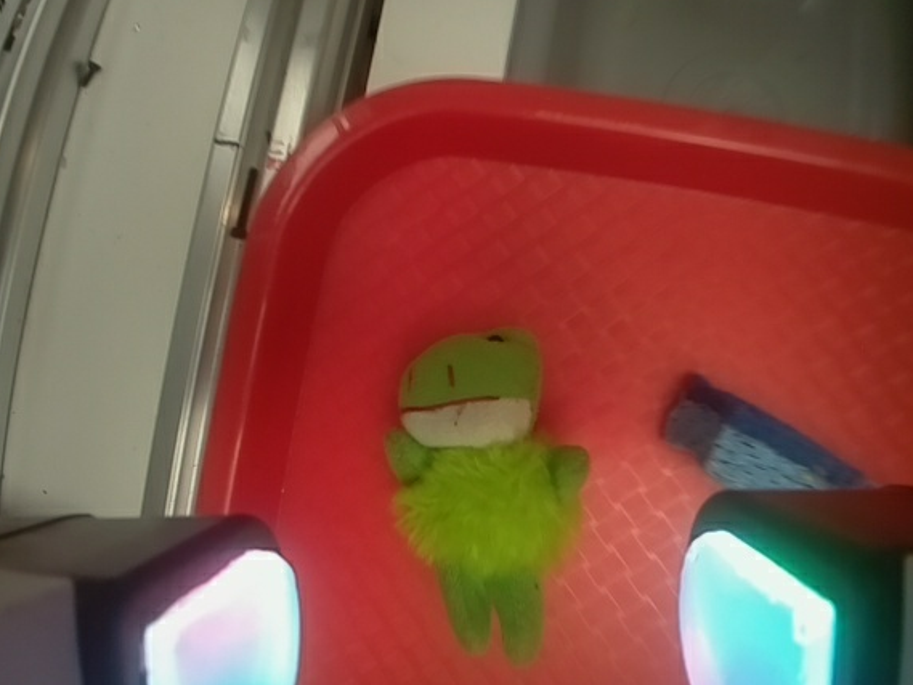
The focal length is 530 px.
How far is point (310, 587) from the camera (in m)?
0.16
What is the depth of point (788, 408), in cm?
15.0
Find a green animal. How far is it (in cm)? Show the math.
Location: (490, 494)
Edges: (428, 348), (543, 599)
Apparent size = sqrt((543 - 428)^2 + (599 - 348)^2) = 276 px
Physical size: about 6.6 cm
Depth = focal length * physical size / apparent size = 530 * 6.6 / 276 = 12.7 cm
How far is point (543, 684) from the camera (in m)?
0.15
